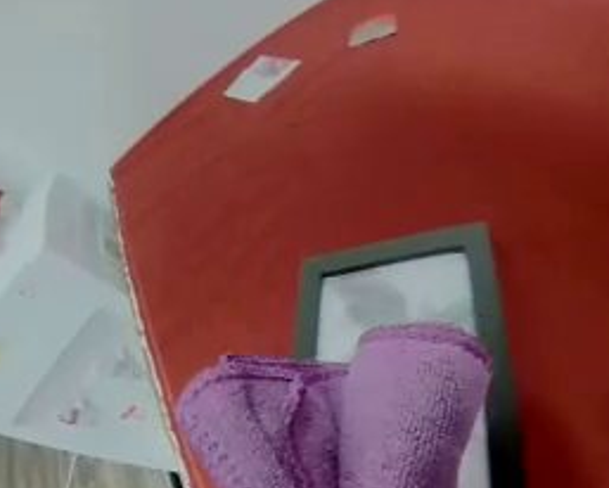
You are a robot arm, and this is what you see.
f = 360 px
(1) Give me the range from the camera to the surface at x=541, y=67. Measure in centimetres. Digits only.
Solution: 27.1
(2) Tell me the distance from the viewpoint to the surface at x=458, y=434. Measure in centimetres. Digits only.
Solution: 7.4
(3) Tell me how far into the scene the surface at x=361, y=302 sits, measured from the camera. Measure in centimetres. Digits only.
Solution: 19.3
(4) Distance of the surface at x=107, y=377 from the lens (centimetres)? Digits only.
Solution: 44.9
